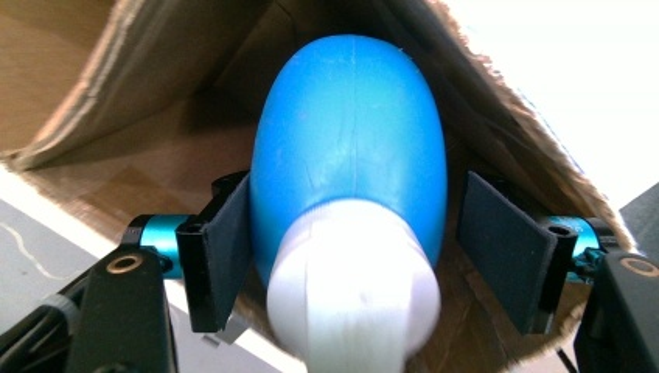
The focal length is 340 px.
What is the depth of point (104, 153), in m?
0.114
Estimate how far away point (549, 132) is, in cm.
8.1
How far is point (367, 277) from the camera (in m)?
0.063
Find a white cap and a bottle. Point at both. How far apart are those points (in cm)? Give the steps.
White cap: at (353, 288), depth ≈ 6.2 cm
Bottle: at (348, 174), depth ≈ 8.0 cm
Offset in the image plane ≈ 2.2 cm
Depth offset = 8.0 - 6.2 = 1.8 cm
Total distance = √(offset in the image plane² + depth offset²) = √(2.2² + 1.8²) = 2.8 cm
